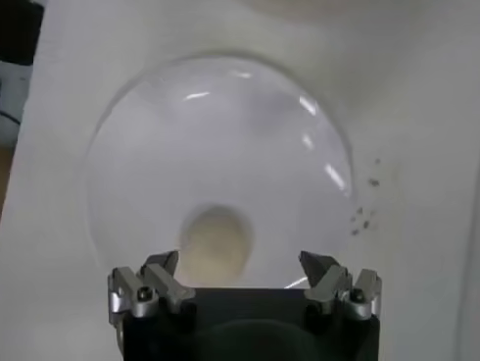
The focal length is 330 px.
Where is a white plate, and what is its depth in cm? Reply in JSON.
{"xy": [216, 135], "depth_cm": 38.7}
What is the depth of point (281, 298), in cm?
15.4
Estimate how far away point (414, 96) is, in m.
0.42
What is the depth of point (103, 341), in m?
0.37
